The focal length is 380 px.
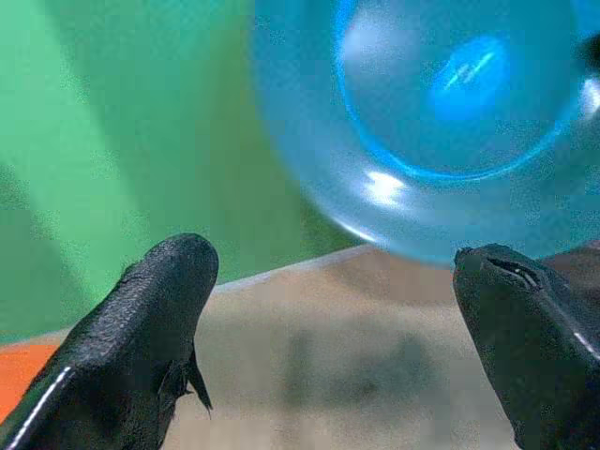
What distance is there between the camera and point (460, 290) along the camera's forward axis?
0.099m

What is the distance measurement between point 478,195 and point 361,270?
165mm

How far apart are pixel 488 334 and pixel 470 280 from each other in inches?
0.56

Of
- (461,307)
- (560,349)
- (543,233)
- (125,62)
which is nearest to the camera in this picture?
(560,349)

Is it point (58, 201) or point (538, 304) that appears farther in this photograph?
point (58, 201)

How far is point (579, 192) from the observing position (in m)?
0.237

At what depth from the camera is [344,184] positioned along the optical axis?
0.264 m

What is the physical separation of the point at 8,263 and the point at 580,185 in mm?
485

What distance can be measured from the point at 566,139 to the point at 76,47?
0.373 metres

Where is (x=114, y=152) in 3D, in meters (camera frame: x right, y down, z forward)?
(-0.170, -0.065, 0.342)

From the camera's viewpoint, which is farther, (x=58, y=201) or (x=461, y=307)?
(x=58, y=201)

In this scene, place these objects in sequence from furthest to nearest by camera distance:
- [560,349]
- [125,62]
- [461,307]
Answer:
[125,62]
[461,307]
[560,349]

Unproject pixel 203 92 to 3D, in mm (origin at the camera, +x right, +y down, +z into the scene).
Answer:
(-87, -116, 333)

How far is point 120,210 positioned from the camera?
36.4cm

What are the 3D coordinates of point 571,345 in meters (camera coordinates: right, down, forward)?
(0.044, 0.020, 0.062)

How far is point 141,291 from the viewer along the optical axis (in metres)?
0.070

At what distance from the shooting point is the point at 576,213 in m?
0.230

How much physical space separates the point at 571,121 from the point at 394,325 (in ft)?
0.645

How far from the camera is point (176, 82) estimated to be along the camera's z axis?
12.88 inches

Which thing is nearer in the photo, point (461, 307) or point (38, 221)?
point (461, 307)

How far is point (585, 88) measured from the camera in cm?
24.1

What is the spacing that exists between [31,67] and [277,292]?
11.50 inches

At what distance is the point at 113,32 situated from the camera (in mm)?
306
